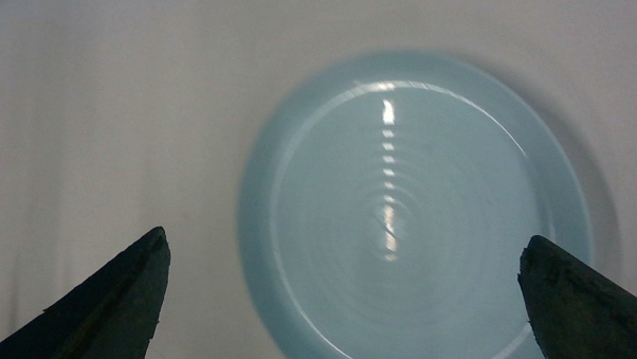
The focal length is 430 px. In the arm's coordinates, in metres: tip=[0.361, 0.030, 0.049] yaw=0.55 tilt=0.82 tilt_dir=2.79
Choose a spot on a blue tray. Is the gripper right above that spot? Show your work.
Blue tray: pixel (415, 218)
Where the gripper would land: (472, 216)
Error right in the image ~ -0.028 m
Error up in the image ~ -0.002 m
Image right, in the arm's axes = (cos(yaw), sin(yaw)) = (cos(0.55), sin(0.55)) = (0.853, 0.523)
Image up, in the arm's axes = (-sin(yaw), cos(yaw)) = (-0.523, 0.853)
Move = error right * image right + error up * image up = -0.028 * (0.853, 0.523) + (-0.002) * (-0.523, 0.853) = (-0.023, -0.016) m
Target = tip + move = (0.361, 0.030) + (-0.023, -0.016) = (0.338, 0.014) m
Distance to move = sqrt((-0.023)**2 + (-0.016)**2) = 0.028 m
Lined up (within 0.02 m)? 0.028 >= 0.02, so no
